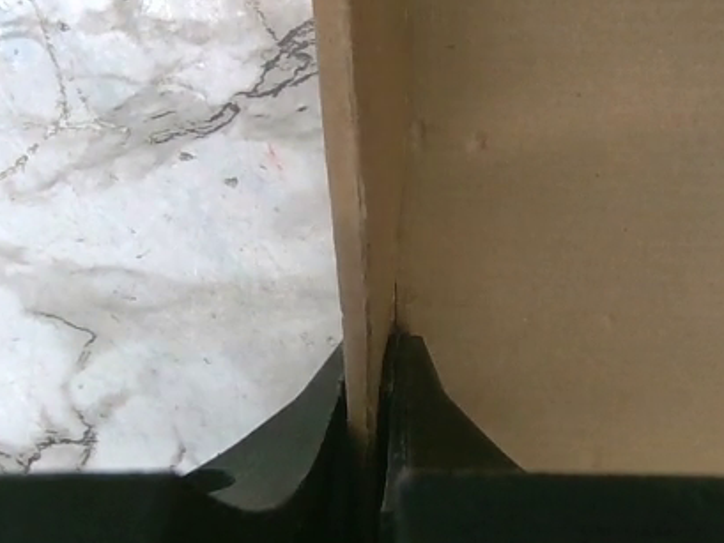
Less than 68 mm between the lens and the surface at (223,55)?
no
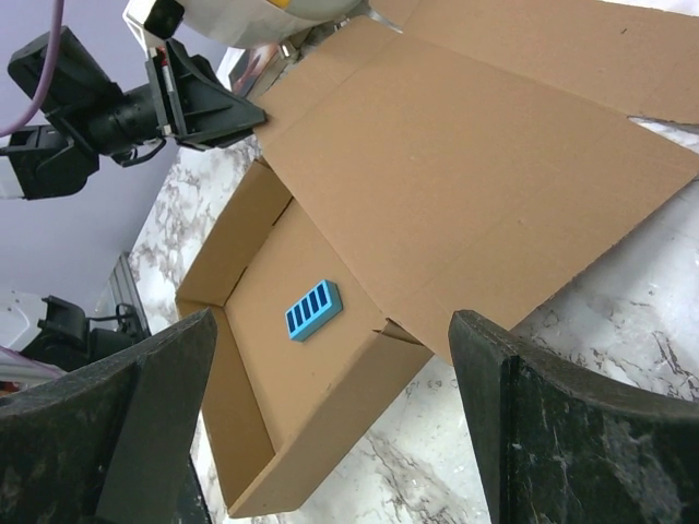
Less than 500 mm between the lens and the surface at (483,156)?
yes
